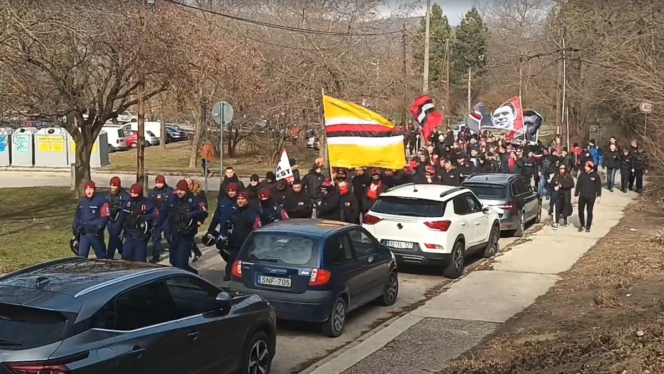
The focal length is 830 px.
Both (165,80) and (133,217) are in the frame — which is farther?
(165,80)

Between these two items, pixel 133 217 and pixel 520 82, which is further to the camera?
pixel 520 82

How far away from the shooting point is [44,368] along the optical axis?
540cm

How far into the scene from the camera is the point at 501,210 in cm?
1941

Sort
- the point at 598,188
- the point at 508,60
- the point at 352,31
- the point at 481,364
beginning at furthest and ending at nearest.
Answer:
the point at 508,60
the point at 352,31
the point at 598,188
the point at 481,364

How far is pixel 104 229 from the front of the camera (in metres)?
12.8

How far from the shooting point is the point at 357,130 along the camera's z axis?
56.2ft

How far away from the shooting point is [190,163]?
42.3 meters

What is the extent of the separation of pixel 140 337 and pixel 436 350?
4.67 meters

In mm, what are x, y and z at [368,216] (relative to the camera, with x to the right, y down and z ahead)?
(661, 537, 14828)

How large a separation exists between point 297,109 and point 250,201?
24.0 metres

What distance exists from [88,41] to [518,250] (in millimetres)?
11350

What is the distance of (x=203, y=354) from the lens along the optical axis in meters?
7.02

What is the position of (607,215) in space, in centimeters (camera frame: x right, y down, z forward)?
(823, 84, 2467)

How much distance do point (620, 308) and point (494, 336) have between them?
2.12m

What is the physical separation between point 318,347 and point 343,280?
0.93 m

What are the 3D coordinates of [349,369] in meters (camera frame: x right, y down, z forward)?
(0.19, 1.96, 8.87)

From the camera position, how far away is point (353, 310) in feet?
37.7

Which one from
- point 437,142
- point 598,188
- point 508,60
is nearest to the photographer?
point 598,188

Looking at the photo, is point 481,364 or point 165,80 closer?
point 481,364

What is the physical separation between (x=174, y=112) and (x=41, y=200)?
17.2 meters

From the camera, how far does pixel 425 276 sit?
15.1 metres

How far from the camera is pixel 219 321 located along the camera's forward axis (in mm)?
7297
